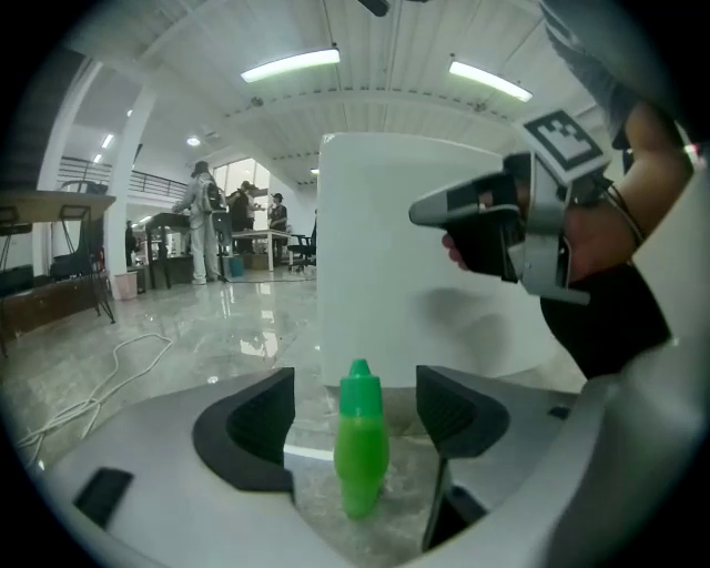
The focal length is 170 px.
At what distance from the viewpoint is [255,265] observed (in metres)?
3.271

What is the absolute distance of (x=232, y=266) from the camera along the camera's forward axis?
2.169m

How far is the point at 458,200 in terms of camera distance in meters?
0.133

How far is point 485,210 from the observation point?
0.118m

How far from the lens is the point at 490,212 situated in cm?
11.7

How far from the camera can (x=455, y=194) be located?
0.135 metres

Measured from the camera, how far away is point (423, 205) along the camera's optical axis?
0.166m

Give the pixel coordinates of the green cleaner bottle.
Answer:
(359,444)

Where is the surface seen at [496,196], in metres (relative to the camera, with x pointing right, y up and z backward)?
(0.126, 0.080, -0.115)

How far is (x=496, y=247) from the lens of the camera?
13.4 cm

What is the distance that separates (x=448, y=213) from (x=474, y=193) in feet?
0.099

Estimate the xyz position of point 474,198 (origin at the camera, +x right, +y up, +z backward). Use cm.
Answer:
(10.5, 7.9, -12.2)
